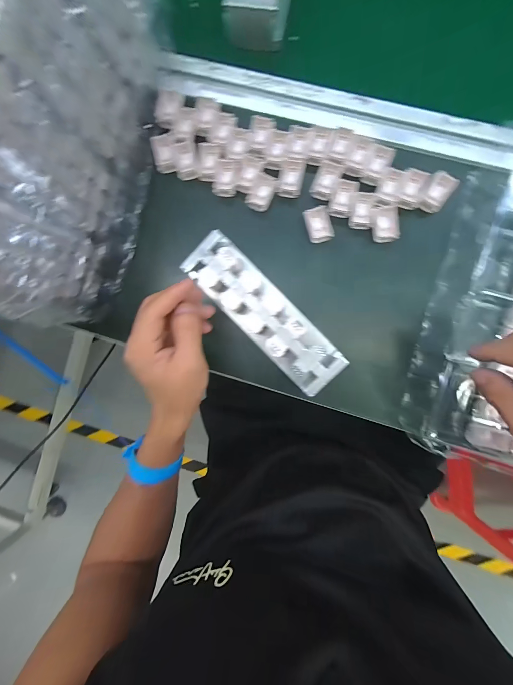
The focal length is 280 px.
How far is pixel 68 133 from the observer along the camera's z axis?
9.41 inches

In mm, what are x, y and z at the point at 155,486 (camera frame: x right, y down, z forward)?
(-113, 161, 318)

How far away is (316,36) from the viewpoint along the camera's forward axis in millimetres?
850

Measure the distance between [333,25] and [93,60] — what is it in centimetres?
96.3

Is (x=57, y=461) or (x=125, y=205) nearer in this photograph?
(x=125, y=205)

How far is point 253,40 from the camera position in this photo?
0.31 meters

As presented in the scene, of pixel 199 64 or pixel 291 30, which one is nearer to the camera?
pixel 199 64

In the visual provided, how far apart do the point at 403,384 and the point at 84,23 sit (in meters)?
0.44

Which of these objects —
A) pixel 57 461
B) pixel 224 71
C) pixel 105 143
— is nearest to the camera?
pixel 105 143

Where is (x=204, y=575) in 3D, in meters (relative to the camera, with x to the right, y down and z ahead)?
(-0.042, 0.188, 0.230)

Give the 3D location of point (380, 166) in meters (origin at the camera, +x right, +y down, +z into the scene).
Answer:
(0.132, -0.187, 0.303)

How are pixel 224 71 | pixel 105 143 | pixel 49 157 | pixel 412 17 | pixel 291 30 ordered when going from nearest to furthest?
pixel 49 157 → pixel 105 143 → pixel 224 71 → pixel 412 17 → pixel 291 30

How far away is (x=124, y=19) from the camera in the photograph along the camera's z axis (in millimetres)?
261

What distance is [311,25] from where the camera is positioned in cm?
83.9

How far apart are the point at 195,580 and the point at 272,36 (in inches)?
20.85

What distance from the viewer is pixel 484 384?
0.23 meters

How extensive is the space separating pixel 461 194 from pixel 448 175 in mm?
26

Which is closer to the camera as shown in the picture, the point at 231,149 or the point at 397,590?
the point at 397,590

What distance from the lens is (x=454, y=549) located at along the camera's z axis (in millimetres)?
1063

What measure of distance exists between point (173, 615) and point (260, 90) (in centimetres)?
48.7

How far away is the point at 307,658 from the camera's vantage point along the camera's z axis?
17.0 cm

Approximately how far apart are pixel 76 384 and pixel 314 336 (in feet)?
3.30

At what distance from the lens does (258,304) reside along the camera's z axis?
0.945 ft
